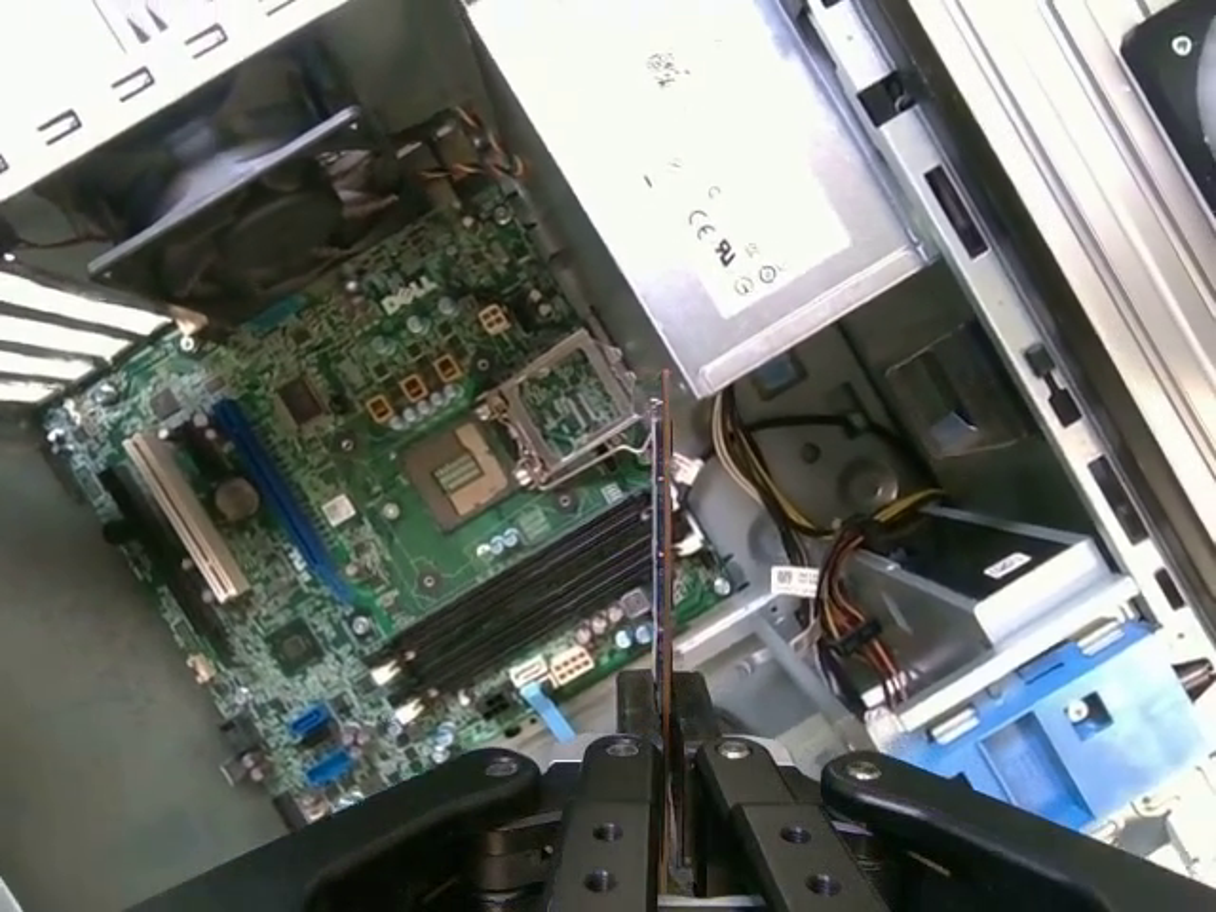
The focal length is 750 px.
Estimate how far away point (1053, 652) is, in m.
0.21
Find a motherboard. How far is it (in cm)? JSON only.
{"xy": [373, 494], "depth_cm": 35.6}
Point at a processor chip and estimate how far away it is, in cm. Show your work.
Location: (458, 474)
Endpoints: (433, 438), (482, 512)
Size in the image = sqrt((482 - 433)**2 + (512 - 438)**2) = 89 px
True size ~ 4.2 cm
Distance = focal length * true size / size in the image = 750 * 4.2 / 89 = 35.4 cm
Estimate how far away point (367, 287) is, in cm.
35.3
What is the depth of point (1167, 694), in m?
0.21
